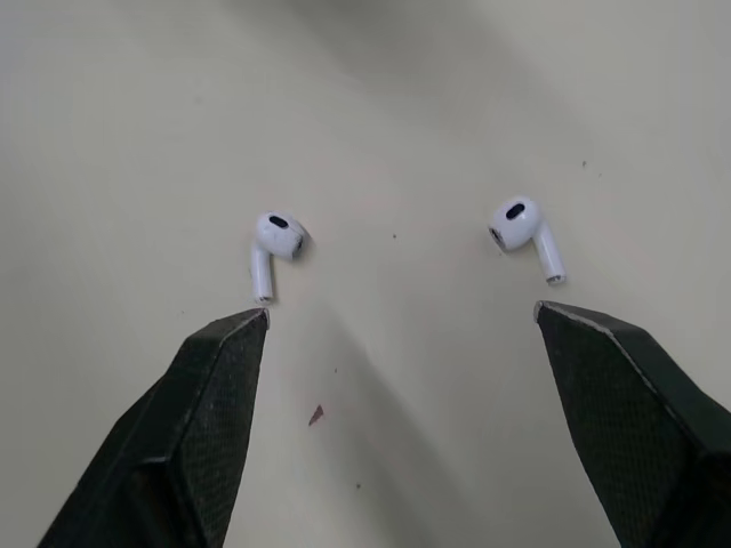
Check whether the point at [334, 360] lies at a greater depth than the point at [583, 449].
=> yes
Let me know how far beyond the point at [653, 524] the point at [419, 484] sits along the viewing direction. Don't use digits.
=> three inches
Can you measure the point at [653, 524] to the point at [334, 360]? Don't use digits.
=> four inches
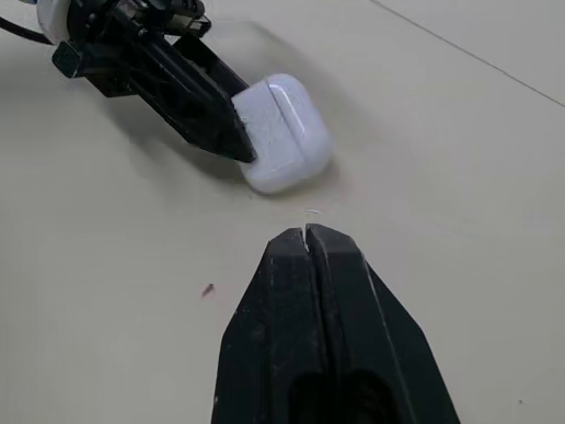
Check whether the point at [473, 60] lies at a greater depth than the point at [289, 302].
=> yes
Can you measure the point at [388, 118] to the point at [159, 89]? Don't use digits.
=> five inches
